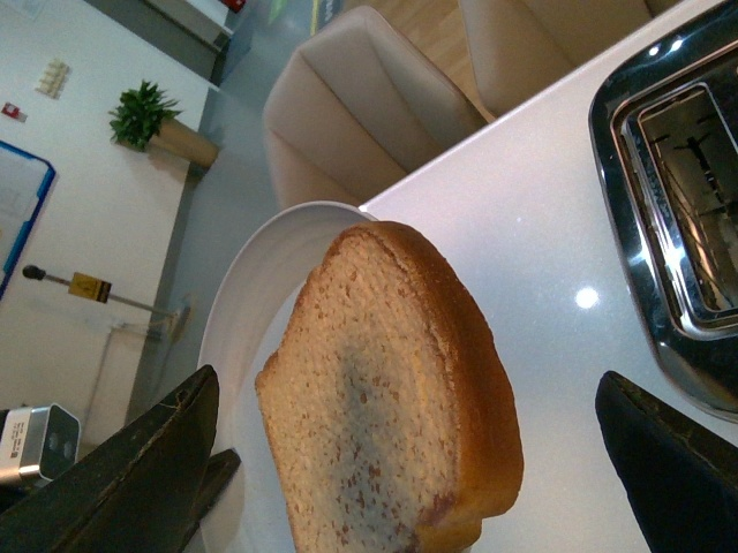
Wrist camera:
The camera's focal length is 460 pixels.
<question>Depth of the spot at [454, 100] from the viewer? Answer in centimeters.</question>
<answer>74.3cm</answer>
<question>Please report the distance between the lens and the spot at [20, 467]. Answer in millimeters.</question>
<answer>228mm</answer>
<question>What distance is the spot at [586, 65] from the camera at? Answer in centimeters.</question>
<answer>57.7cm</answer>
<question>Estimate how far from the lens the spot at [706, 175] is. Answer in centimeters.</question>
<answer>31.5cm</answer>
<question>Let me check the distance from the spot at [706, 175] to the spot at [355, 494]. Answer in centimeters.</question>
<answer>32.6cm</answer>
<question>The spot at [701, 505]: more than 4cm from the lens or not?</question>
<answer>yep</answer>
